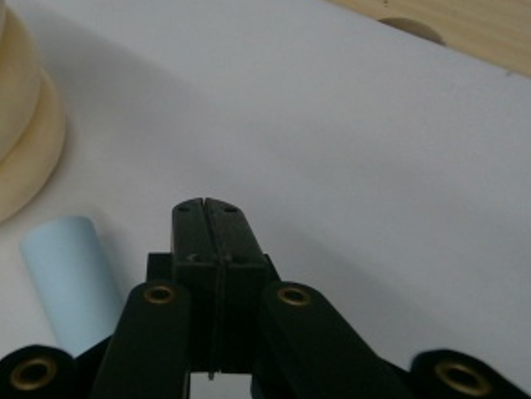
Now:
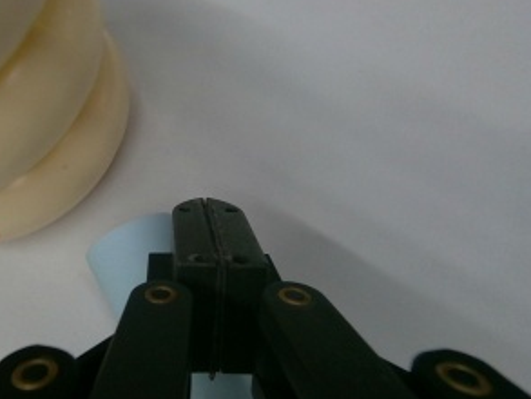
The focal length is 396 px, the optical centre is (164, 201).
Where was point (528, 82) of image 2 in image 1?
[361, 129]
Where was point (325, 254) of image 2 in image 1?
hidden
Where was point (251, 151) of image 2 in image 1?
[160, 172]
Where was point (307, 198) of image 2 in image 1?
hidden
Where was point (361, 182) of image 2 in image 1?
[239, 198]
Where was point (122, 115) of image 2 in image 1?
[58, 140]
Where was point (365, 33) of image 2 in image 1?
[253, 85]
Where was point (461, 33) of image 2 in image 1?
[321, 89]
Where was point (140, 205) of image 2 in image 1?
[70, 212]
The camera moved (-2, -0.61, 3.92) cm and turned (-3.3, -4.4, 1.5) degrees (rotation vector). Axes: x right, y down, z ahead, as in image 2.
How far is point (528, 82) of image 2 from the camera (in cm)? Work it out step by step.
In image 1: (361, 129)
Lens distortion: small
With the camera's turn undone = (361, 129) rotated by (3.3, 4.4, -1.5) degrees = (401, 96)
Disparity in x = 401 − 528 = -127 px
Pixels from centre = 401 − 164 = 237 px
Depth = (focal length × move right − pixels from centre × move ahead) / disparity = (396 × (-2) − 237 × 3.92) / (-127) = (-792 − 929.04) / (-127) = -1721.04 / (-127) = 13.6 cm
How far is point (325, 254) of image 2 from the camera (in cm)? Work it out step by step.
In image 1: hidden, so can't triangulate
Depth by eye ≈ 12.7 cm
